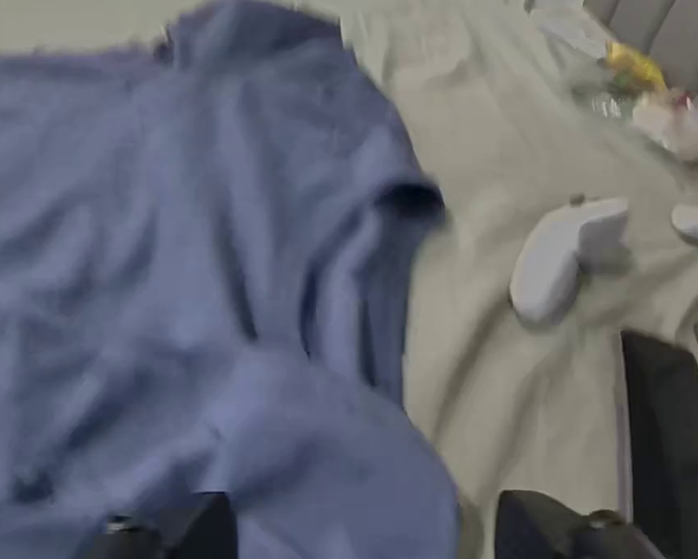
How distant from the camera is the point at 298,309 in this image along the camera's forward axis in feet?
0.829

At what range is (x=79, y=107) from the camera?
32.1cm

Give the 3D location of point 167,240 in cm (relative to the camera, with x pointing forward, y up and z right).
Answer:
(25.8, 2.3, -10.7)

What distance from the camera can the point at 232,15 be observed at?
0.382 m

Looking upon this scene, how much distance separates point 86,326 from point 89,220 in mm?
75

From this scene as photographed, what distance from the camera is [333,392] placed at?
0.203 meters

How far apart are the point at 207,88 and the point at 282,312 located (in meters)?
0.218

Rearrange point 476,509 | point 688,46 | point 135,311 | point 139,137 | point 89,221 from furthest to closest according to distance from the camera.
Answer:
point 688,46 → point 139,137 → point 89,221 → point 135,311 → point 476,509

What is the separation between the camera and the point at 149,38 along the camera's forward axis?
0.404 m

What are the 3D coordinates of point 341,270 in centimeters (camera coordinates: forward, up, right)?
(26.7, 0.5, -0.5)

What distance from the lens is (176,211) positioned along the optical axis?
270mm

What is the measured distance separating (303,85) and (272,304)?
0.218 meters

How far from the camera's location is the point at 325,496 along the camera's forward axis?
0.578 feet

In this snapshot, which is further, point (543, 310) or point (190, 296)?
point (543, 310)

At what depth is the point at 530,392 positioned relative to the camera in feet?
0.824

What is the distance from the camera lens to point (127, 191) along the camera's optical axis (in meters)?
0.275

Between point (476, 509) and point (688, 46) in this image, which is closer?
point (476, 509)

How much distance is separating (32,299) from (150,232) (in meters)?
0.080

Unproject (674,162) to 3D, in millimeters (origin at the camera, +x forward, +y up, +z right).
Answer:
(473, 152, 404)

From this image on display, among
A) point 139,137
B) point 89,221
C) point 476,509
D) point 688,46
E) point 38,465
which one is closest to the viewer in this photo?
point 38,465

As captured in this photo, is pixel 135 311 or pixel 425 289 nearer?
pixel 135 311

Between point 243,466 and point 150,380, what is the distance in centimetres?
6.9

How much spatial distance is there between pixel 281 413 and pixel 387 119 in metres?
0.265
